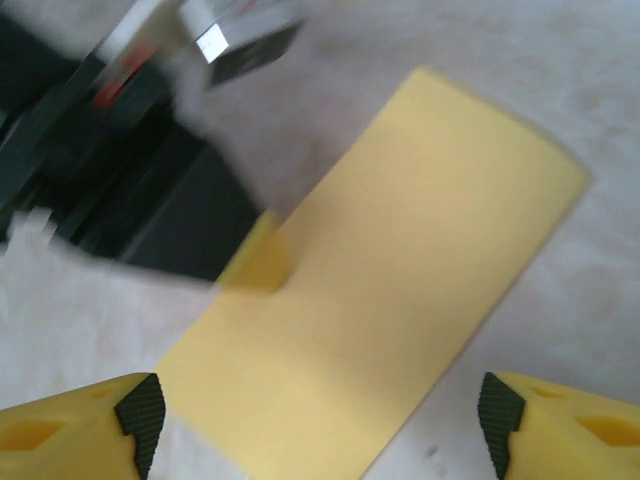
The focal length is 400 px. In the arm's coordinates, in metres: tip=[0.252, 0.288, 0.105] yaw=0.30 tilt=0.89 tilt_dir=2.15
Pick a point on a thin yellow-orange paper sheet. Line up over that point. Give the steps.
Thin yellow-orange paper sheet: at (298, 379)
Where the gripper would land: (388, 399)
Error right in the picture ~ -0.043 m
Error up in the picture ~ 0.009 m
Picture right, in the arm's axes = (cos(yaw), sin(yaw)) = (cos(0.30), sin(0.30)) = (0.955, 0.296)
Picture up, in the arm's axes = (-sin(yaw), cos(yaw)) = (-0.296, 0.955)
Move = error right * picture right + error up * picture up = -0.043 * (0.955, 0.296) + 0.009 * (-0.296, 0.955) = (-0.044, -0.004) m
New position = tip + move = (0.252, 0.288) + (-0.044, -0.004) = (0.208, 0.284) m
Length of the move = sqrt((-0.044)**2 + (-0.004)**2) = 0.044 m
Already lined up (within 0.02 m)? 0.044 >= 0.02, so no
